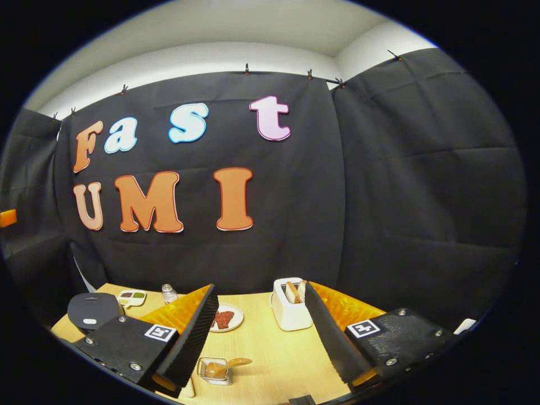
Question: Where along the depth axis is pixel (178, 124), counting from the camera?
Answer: 70.0 centimetres

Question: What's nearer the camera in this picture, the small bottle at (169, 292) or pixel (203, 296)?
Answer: pixel (203, 296)

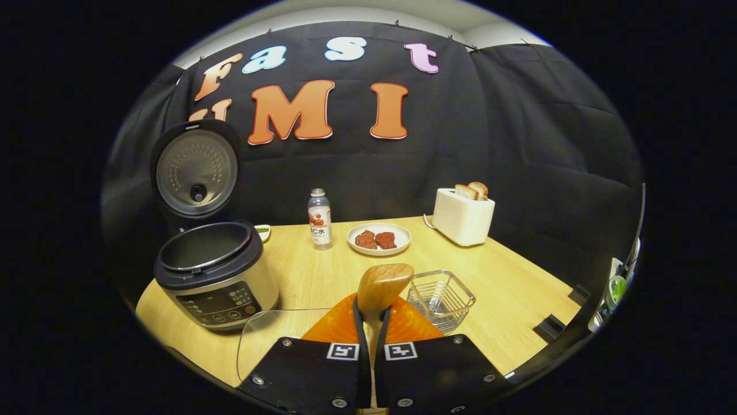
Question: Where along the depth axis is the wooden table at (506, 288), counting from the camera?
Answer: 30.0 centimetres

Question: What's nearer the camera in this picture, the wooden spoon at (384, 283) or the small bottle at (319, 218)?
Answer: the wooden spoon

